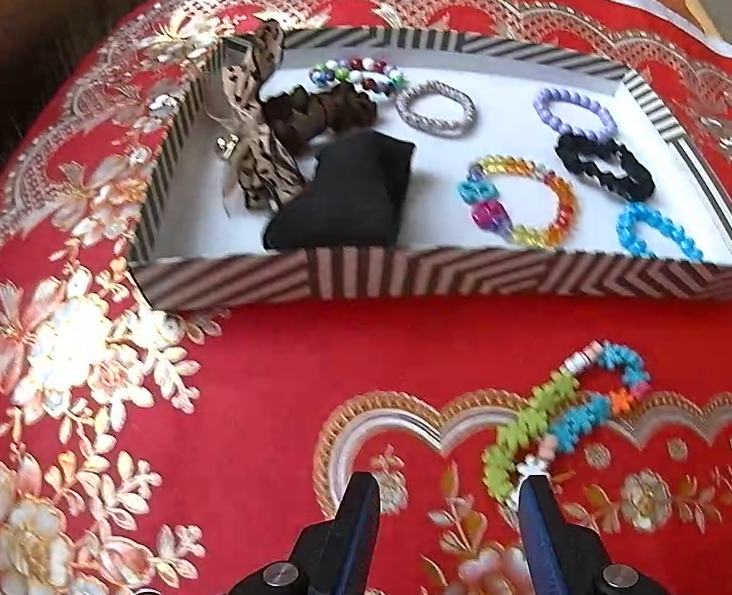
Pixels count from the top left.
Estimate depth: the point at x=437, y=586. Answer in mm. 146mm
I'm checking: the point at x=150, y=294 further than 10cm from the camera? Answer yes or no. Yes
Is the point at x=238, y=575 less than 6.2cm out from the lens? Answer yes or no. No
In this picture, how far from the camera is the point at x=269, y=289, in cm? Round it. 20cm
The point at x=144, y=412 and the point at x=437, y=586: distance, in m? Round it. 0.14m
